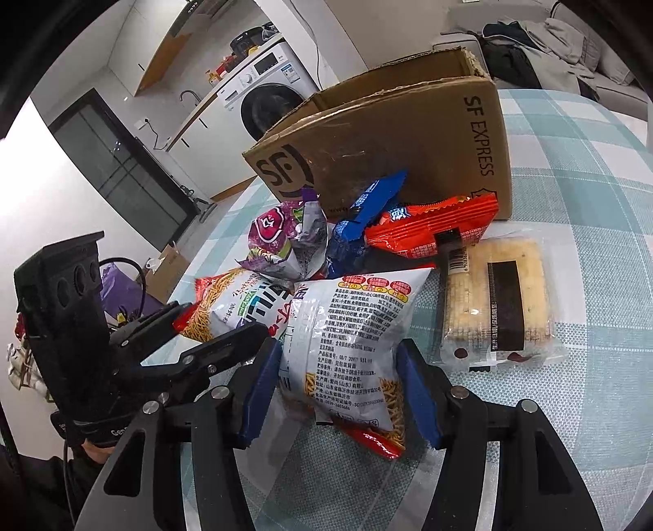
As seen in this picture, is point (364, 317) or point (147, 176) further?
point (147, 176)

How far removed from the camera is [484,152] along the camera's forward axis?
4.68 inches

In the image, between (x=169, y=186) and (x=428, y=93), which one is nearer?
(x=428, y=93)

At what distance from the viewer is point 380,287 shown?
0.11 m

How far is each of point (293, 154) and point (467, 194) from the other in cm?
13.8

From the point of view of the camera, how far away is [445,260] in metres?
0.16

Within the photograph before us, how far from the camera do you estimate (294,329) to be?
11.9 centimetres

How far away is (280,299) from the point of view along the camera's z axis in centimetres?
15.0

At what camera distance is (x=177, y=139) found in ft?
6.08

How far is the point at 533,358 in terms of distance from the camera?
0.10 metres

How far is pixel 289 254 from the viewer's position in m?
0.15

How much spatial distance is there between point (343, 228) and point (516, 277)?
0.11 m

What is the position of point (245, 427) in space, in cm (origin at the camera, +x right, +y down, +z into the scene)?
(-2.9, 4.6, 6.6)

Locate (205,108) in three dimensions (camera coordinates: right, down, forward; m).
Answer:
(-1.106, -1.441, 1.485)

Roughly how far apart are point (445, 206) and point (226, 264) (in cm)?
31.3

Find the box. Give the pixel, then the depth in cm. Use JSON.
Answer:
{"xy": [408, 139], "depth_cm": 13.6}

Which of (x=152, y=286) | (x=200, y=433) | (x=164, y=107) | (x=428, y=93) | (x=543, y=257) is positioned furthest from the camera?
(x=164, y=107)

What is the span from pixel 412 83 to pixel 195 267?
441 millimetres
